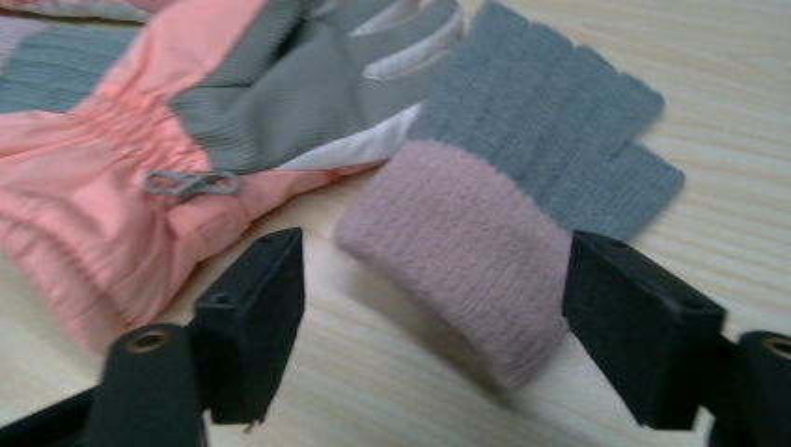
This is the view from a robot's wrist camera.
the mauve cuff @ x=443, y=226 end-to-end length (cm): 8
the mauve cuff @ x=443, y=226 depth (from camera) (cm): 14
